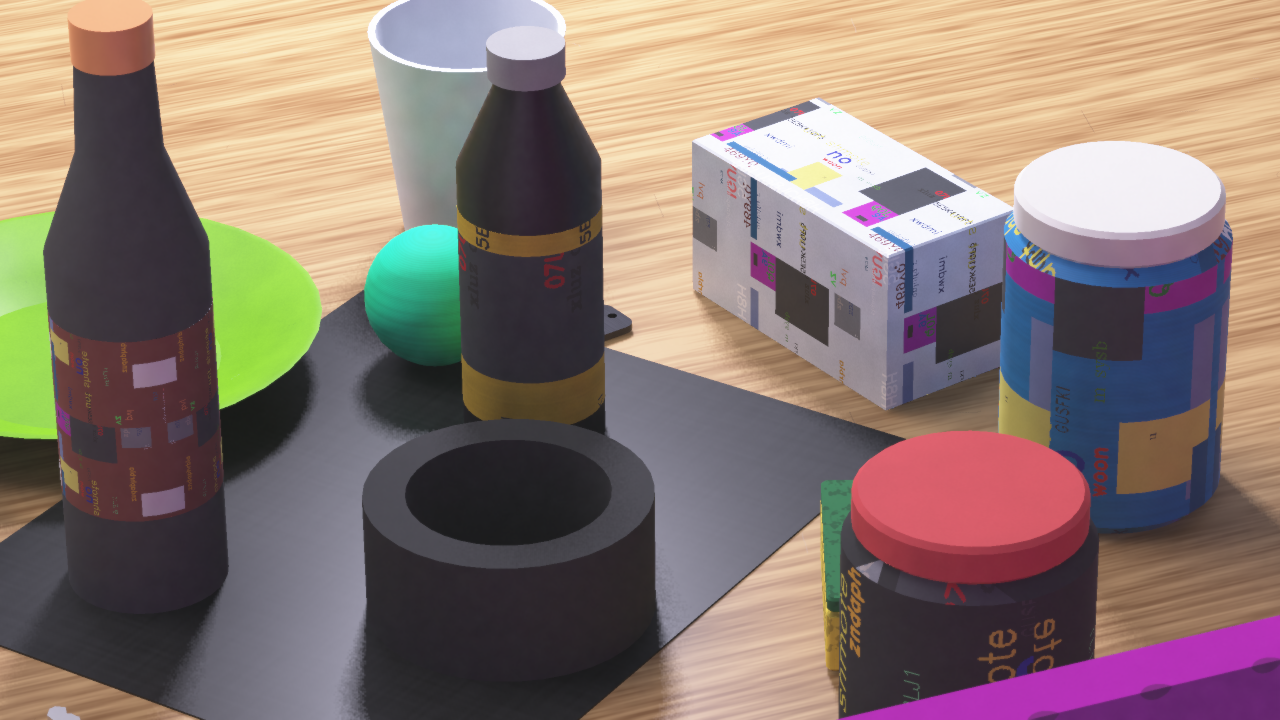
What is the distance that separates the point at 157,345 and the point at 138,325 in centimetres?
1.1

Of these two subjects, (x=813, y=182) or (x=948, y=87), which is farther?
(x=948, y=87)

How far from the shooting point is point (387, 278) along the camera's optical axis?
1.942 metres

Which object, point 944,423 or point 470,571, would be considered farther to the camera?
point 944,423

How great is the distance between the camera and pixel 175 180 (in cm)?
175.2

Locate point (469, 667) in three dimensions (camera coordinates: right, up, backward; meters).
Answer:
(-0.062, -0.111, -1.766)

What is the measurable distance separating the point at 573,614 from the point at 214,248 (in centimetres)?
33.4

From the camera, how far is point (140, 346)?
5.757 ft

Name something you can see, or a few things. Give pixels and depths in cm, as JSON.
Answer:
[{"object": "box", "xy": [850, 251], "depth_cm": 192.3}]

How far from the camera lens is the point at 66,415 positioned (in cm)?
178.1

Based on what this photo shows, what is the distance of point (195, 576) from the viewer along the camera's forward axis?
181.0cm

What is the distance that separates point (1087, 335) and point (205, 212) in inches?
17.95

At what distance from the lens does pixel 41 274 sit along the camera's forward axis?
2.022 metres

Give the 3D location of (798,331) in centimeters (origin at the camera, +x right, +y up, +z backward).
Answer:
(6.4, 1.2, -197.0)

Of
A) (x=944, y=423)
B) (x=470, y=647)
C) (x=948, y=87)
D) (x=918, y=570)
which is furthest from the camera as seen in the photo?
(x=948, y=87)

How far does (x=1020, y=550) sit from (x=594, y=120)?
1.864 feet

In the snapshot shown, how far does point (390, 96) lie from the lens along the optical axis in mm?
2021

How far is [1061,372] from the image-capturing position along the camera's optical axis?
1.820 meters
